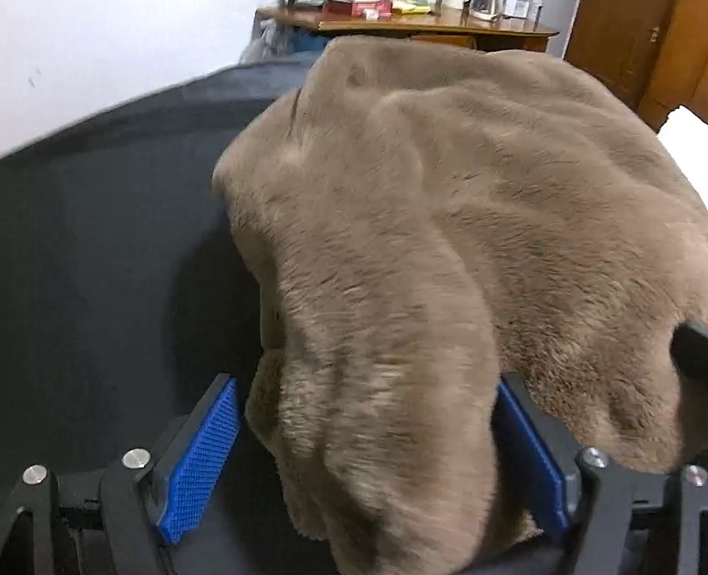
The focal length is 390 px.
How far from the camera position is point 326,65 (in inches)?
6.83

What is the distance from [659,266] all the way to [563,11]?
3.184 metres

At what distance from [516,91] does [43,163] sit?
41.2 cm

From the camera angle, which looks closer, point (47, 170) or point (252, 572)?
point (252, 572)

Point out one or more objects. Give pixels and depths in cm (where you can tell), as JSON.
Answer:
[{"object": "fluffy brown fleece garment", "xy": [467, 249], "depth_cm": 13.0}, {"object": "dark grey cloth-covered table", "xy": [31, 287]}]

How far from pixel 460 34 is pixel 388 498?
5.659 feet

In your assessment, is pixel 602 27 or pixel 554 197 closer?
pixel 554 197

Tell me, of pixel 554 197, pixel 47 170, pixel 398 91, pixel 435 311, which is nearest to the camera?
pixel 435 311

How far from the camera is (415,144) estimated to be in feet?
0.513

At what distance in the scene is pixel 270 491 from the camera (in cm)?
13.5

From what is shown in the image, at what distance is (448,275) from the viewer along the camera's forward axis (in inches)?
4.56

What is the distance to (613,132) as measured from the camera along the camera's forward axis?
0.165 metres

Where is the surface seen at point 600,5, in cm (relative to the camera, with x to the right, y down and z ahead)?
(184.7, -211.6, 188.8)

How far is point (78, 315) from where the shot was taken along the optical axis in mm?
177

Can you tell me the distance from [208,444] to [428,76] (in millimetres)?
207

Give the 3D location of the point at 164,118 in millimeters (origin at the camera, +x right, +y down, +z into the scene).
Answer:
(-184, -160, 317)

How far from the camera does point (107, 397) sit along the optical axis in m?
0.151

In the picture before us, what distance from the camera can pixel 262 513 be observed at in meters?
0.129
